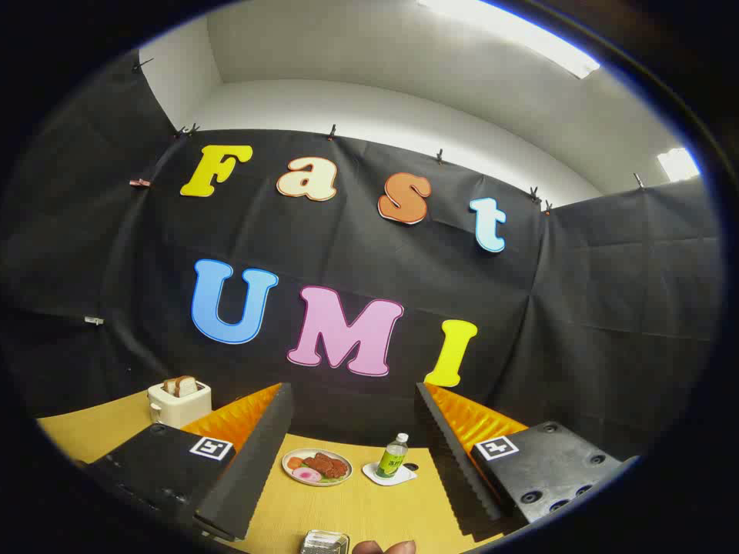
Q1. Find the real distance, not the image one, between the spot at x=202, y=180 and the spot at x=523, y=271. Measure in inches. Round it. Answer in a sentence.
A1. The segment joining the spot at x=202, y=180 and the spot at x=523, y=271 has a length of 55 in.

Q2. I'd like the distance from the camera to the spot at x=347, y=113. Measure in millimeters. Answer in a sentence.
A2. In camera coordinates, the spot at x=347, y=113 has a depth of 1045 mm.

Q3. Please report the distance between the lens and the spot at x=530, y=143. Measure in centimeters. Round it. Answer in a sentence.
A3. From the viewpoint of this photo, the spot at x=530, y=143 is 121 cm away.

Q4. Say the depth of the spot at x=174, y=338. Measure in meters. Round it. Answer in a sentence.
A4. The distance between the lens and the spot at x=174, y=338 is 0.74 m.

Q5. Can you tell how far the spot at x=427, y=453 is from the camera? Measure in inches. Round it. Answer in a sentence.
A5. The distance from the camera to the spot at x=427, y=453 is 26 in.

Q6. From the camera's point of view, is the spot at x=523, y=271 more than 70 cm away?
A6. Yes.

